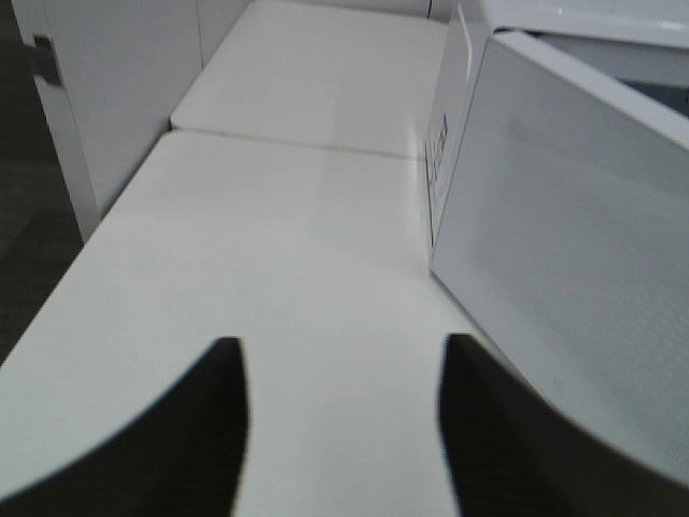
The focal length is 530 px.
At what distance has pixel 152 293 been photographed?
1.703 feet

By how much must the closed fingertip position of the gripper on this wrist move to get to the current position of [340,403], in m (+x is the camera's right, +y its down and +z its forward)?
(-0.001, 0.107, 0.317)

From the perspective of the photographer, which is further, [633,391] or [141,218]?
[141,218]

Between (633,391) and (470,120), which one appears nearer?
(633,391)

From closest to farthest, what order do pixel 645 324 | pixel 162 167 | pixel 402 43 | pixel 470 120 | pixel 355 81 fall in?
pixel 645 324, pixel 470 120, pixel 162 167, pixel 355 81, pixel 402 43

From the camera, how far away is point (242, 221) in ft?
2.023

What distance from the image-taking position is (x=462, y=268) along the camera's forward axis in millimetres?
522

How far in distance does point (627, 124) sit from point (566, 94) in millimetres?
51

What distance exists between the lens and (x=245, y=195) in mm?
656

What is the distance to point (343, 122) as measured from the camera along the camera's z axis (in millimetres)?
810

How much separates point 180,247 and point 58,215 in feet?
5.263

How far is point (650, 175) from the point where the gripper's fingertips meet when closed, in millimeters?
279

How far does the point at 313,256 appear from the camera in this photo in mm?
578

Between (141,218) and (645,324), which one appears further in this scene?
(141,218)

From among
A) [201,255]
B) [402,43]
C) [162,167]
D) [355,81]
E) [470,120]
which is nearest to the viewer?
[470,120]

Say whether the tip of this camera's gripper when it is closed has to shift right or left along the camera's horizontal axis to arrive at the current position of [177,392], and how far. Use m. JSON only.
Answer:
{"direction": "left", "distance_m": 0.031}

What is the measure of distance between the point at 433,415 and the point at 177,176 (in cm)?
43.5

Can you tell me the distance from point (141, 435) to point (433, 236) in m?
0.506

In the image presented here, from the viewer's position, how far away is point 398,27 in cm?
114.2

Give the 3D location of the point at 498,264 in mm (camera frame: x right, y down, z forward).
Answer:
(139, 26, 472)

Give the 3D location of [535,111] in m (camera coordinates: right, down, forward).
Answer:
(0.142, -0.091, 0.394)

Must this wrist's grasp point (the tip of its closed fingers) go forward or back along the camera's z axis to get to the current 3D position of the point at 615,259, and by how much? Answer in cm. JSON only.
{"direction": "forward", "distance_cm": 23.5}

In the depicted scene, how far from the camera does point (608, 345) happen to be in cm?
37.5

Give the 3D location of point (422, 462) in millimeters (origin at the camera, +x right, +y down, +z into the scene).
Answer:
(60, 172, 404)

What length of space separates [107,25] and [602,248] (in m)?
0.553

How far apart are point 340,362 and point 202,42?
0.664m

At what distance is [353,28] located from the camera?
112.1 centimetres
